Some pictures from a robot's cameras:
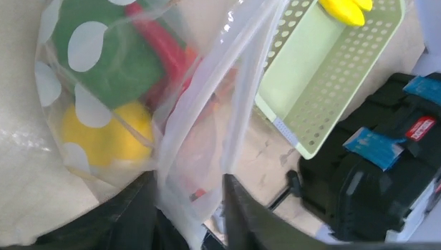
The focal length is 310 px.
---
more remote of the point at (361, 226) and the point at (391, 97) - the point at (391, 97)
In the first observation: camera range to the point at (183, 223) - 16 centimetres
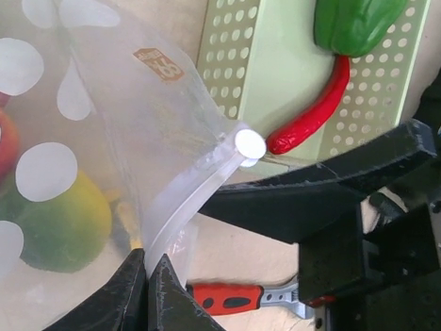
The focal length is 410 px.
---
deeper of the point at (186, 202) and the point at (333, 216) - the point at (333, 216)
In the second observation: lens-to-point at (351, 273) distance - 21 centimetres
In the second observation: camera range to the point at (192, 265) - 42 centimetres
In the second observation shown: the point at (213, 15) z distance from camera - 36 centimetres
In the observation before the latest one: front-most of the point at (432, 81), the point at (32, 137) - the point at (32, 137)
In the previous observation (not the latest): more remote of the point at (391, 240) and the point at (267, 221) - the point at (391, 240)
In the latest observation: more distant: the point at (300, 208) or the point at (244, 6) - the point at (244, 6)
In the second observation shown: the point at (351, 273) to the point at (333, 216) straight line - 3 centimetres
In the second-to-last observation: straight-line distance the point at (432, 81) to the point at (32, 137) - 77 centimetres
